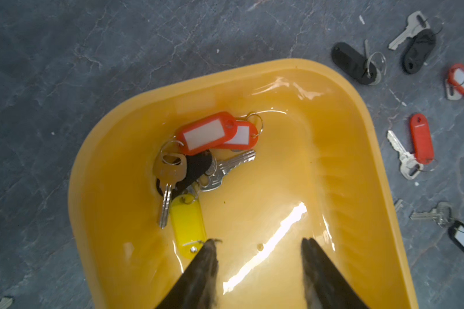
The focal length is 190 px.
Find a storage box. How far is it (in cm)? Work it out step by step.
Pixel: (104, 217)
Edge pixels: (69, 184), (388, 184)
Apparent span = 388 - 69 = 319 px
True span: about 17.0 cm
Distance = focal length * true span / apparent span = 190 * 17.0 / 319 = 10.1 cm
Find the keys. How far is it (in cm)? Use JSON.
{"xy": [200, 160], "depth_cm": 15.5}
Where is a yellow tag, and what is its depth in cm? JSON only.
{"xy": [187, 220], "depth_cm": 15.3}
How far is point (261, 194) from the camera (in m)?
0.168
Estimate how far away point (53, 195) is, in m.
0.145
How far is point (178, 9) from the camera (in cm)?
16.2
